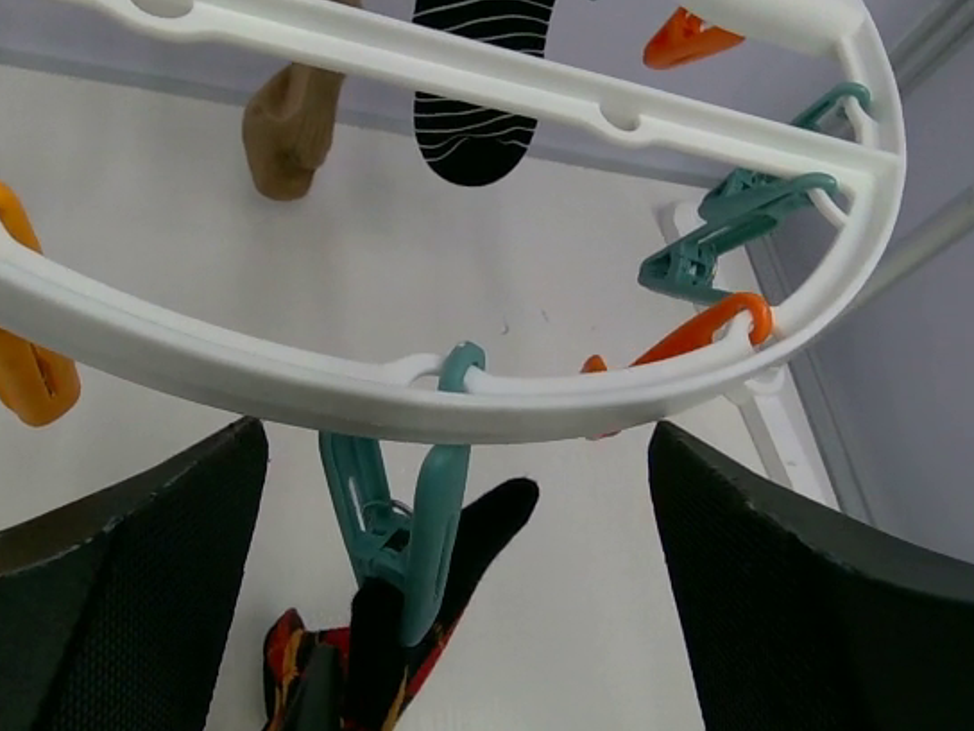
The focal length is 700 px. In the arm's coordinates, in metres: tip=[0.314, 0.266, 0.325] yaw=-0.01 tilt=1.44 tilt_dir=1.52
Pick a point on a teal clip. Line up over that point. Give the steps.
Teal clip: at (389, 543)
Going straight down, the gripper lands at: (296, 656)
Gap right in the image ≈ -0.011 m (as if seen from straight overhead; perspective puts the point's pixel right of the landing spot)
Gap up in the image ≈ -0.022 m (as if seen from straight overhead; perspective puts the point's pixel above the landing spot)
Image right, in the arm's axes = (cos(yaw), sin(yaw)) = (cos(-0.01), sin(-0.01)) = (1.000, -0.010)
Image up, in the arm's axes = (-sin(yaw), cos(yaw)) = (0.010, 1.000)
Move = gap right × image right + gap up × image up = -0.011 × (1.000, -0.010) + (-0.022) × (0.010, 1.000) = (-0.011, -0.022) m
Target = tip + move = (0.314, 0.266) + (-0.011, -0.022) = (0.303, 0.244) m
Distance to move = √((-0.011)² + (-0.022)²) = 0.025 m
Lined up to begin with (within 0.02 m)? 0.025 ≥ 0.02, so no
